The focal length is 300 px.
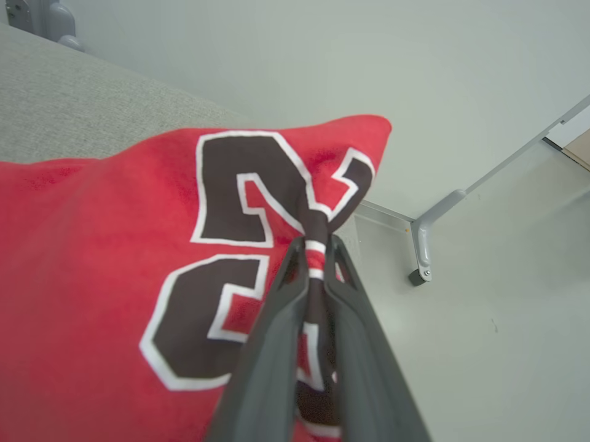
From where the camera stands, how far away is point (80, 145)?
23.7cm

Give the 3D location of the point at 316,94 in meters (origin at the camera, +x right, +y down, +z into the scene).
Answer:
(0.045, -0.260, 0.618)

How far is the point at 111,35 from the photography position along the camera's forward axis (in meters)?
0.55

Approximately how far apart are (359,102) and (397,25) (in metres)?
0.15

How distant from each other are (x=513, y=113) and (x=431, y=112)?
0.18 metres

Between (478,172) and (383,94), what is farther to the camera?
(478,172)

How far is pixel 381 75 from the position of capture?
22.81 inches

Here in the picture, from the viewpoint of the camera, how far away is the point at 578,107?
0.59 m

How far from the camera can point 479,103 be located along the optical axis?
0.61 metres

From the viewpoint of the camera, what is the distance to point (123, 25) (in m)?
0.54

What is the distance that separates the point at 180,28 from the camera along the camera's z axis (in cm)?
53.5

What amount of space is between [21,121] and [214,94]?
0.45m

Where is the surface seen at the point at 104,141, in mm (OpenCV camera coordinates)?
(-155, -65, 249)

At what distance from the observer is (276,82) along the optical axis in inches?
23.77

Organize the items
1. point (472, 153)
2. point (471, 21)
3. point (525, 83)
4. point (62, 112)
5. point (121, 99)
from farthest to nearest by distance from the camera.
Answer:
point (472, 153)
point (525, 83)
point (471, 21)
point (121, 99)
point (62, 112)

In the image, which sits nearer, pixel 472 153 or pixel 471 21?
pixel 471 21

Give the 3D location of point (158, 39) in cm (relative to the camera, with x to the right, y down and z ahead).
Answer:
(-24.8, -33.1, 55.1)

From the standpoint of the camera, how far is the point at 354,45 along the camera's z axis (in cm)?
54.1

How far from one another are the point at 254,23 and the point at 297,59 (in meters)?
0.10

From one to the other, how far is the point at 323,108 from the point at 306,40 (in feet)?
0.46

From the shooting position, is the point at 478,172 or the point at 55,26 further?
the point at 478,172

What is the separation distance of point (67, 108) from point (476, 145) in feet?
2.51

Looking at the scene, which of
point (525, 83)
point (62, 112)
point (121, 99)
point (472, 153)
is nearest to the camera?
point (62, 112)
